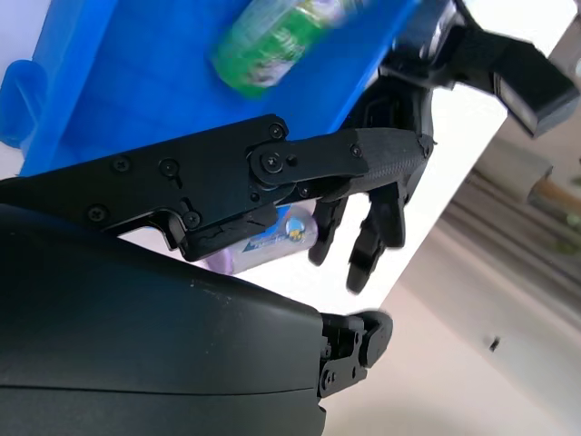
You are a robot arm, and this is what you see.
- 28 centimeters: is the spot at (x=78, y=140) farther than that from the camera?
A. No
B. Yes
- A
- 53 centimeters: is the spot at (x=365, y=36) farther than that from the camera?
A. Yes
B. No
- B
- 40 centimeters: is the spot at (x=17, y=123) farther than that from the camera?
A. Yes
B. No
- B
- 40 centimeters: is the tube located at (x=273, y=238) farther than that from the camera?
A. Yes
B. No
- B
- 45 centimeters: is the spot at (x=123, y=117) farther than that from the camera?
A. Yes
B. No
- B
- 8 centimeters: is the spot at (x=37, y=47) farther than that from the camera?
A. No
B. Yes
- B
- How far back from the lens is the spot at (x=63, y=351)?
A. 4.9 centimeters
B. 1.1 centimeters
C. 2.3 centimeters
D. 10.6 centimeters
- A
- Give me the depth of the spot at (x=73, y=369).
A. 5.0 centimeters
B. 18.1 centimeters
C. 9.5 centimeters
- A
